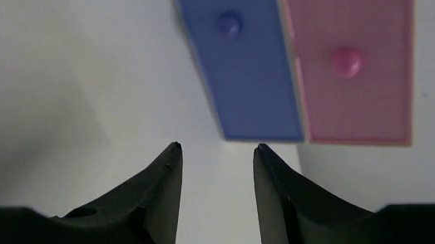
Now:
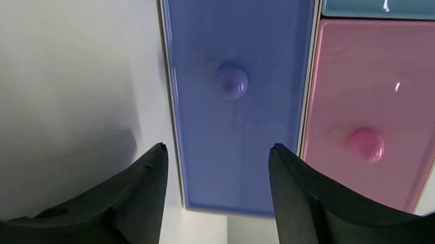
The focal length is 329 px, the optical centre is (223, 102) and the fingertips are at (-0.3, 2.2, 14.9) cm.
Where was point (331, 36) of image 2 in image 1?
out of view
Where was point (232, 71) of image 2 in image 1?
[226, 19]
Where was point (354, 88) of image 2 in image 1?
[322, 14]
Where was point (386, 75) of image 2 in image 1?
out of view
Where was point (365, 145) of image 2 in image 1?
[343, 63]
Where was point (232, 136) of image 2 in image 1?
[246, 71]
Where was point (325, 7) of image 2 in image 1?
out of view
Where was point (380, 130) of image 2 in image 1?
[355, 48]
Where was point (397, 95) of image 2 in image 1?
[360, 12]
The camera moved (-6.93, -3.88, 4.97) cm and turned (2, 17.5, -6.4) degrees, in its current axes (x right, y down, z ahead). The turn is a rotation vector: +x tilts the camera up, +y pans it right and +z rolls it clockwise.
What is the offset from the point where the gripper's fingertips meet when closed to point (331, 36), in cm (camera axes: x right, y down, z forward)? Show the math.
In image 1: out of view, so can't triangulate
Depth ≈ 16.6 cm
Right of the camera = (x - centre x) × depth / focal length = (331 - 223) × 16.6 / 329 = 5.4 cm
Down from the camera = (y - centre y) × depth / focal length = (36 - 102) × 16.6 / 329 = -3.3 cm
Offset = (right, down, depth) - fingertips = (5.4, -3.3, 16.6) - (-0.3, 2.2, 14.9) = (5.7, -5.5, 1.7) cm
Is that point where the fingertips would close? no
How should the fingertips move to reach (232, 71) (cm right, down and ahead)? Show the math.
In image 1: (226, 19)
Lens distortion: small
Corrected for the turn = (226, 19) rotated by (-2, -17.5, 6.4) degrees = (132, 23)
Parallax in x = 132 - 232 = -100 px
Pixels from centre = 132 - 223 = -91 px
Depth = (focal length × move right - pixels from centre × move ahead) / parallax = (329 × (-6.93) - (-91) × 4.97) / (-100) = (-2279.97 - (-452.27)) / (-100) = -1827.7 / (-100) = 18.3 cm
Right of the camera = (x - centre x) × depth / focal length = (232 - 223) × 18.3 / 329 = 0.5 cm
Down from the camera = (y - centre y) × depth / focal length = (71 - 102) × 18.3 / 329 = -1.7 cm
Offset = (right, down, depth) - fingertips = (0.5, -1.7, 18.3) - (-0.3, 2.2, 14.9) = (0.8, -3.9, 3.4) cm
Is that point where the fingertips would close? no
